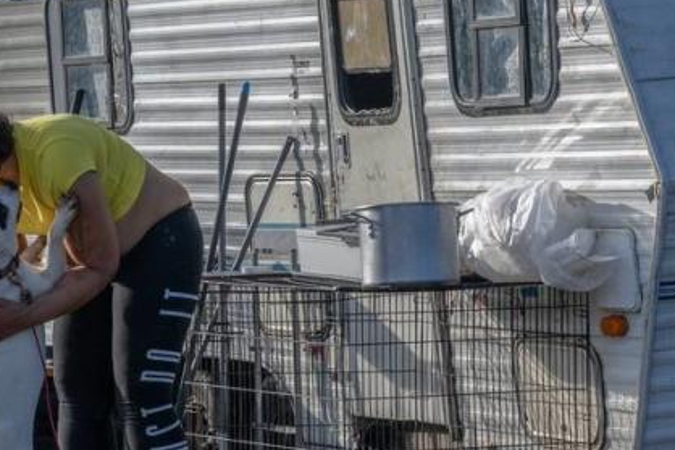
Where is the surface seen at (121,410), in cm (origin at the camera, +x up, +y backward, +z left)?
(-58, -1456, 67)

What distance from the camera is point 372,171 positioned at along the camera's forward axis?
54.8ft

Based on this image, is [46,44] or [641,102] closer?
[641,102]

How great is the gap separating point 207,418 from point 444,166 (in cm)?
144

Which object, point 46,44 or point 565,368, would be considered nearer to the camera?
point 565,368

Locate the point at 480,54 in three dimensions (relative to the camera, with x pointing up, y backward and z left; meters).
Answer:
(0.57, -15.47, -0.47)

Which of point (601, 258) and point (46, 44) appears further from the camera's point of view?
point (46, 44)

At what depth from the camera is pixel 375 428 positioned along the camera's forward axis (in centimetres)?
1612

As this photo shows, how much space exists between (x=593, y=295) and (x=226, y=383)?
2.67 metres

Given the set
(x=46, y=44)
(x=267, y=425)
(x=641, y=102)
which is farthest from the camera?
(x=46, y=44)

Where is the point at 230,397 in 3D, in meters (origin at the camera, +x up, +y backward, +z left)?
(-0.62, -16.82, 0.39)

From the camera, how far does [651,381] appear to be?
1384cm

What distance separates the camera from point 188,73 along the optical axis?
62.5 feet

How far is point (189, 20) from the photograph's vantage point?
62.1 ft

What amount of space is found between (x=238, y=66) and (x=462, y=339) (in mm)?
3211

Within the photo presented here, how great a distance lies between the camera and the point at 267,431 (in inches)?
651

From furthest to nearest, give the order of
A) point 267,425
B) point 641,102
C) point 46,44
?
1. point 46,44
2. point 267,425
3. point 641,102

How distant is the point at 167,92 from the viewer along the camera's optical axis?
19.4 meters

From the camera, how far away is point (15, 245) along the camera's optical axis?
46.4 feet

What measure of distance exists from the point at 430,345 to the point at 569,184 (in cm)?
137

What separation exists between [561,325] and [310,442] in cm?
196

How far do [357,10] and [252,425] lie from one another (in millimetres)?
1531

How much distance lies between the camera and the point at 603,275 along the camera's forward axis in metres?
14.0
